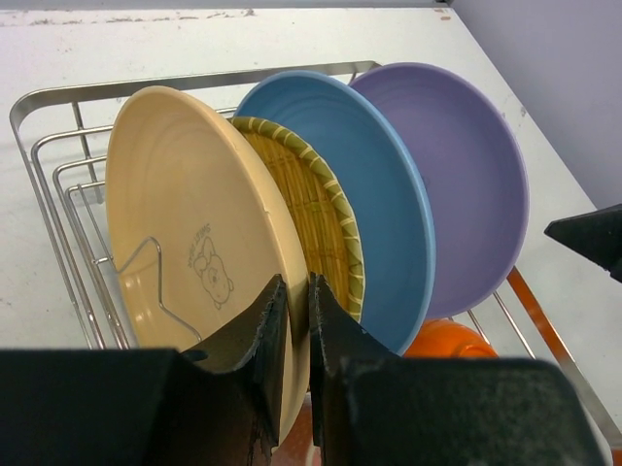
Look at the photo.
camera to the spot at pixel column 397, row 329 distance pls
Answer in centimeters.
Estimated at 20.9 centimeters.
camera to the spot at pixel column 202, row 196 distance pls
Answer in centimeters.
Estimated at 20.3 centimeters.
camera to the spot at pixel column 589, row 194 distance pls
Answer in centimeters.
Estimated at 67.4 centimeters.
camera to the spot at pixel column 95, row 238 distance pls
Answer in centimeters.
Estimated at 30.3 centimeters.
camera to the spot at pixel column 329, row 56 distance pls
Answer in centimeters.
Estimated at 50.9 centimeters.
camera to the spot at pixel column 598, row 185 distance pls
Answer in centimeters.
Estimated at 66.1 centimeters.
